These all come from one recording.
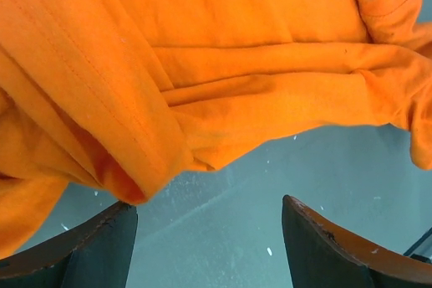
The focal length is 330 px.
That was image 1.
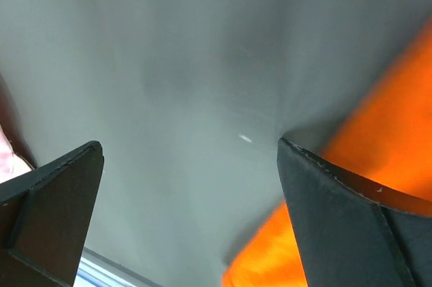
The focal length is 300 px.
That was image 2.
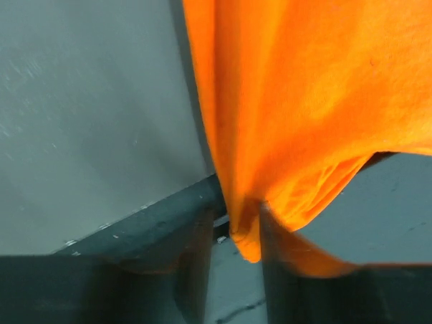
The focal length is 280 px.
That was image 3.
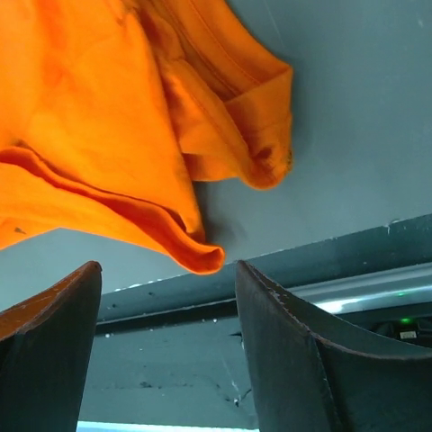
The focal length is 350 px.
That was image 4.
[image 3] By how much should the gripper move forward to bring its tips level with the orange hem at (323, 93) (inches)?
About 1.0 inches.

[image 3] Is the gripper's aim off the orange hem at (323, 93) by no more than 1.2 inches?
No.

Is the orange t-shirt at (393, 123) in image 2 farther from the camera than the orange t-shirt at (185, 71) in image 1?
No.

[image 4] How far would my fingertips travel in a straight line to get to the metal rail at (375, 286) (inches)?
About 5.1 inches.

